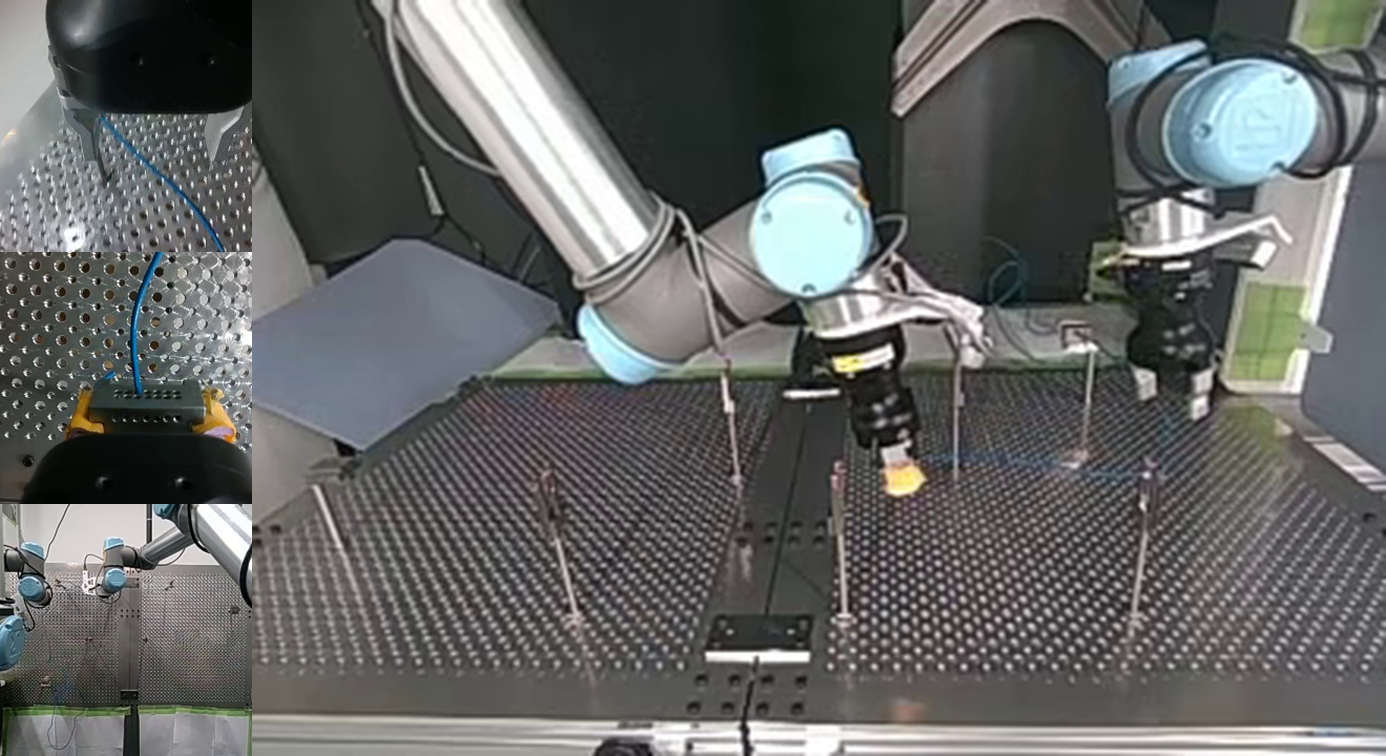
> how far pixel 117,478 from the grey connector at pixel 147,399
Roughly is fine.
roughly 5 centimetres
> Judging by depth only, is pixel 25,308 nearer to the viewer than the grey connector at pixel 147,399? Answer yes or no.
no
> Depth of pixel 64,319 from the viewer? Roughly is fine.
roughly 27 centimetres
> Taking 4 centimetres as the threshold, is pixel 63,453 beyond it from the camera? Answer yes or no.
yes
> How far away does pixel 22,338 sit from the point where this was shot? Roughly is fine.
roughly 28 centimetres
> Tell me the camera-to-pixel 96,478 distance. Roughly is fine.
roughly 7 centimetres
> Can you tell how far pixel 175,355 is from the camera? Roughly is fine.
roughly 27 centimetres
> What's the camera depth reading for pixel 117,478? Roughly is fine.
roughly 7 centimetres
